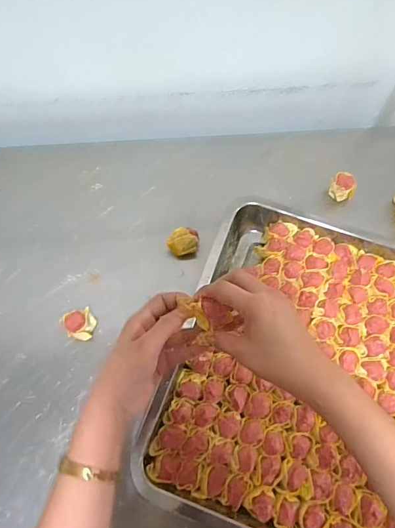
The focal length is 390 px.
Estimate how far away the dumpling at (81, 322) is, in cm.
50.7
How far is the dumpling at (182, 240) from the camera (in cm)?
55.9
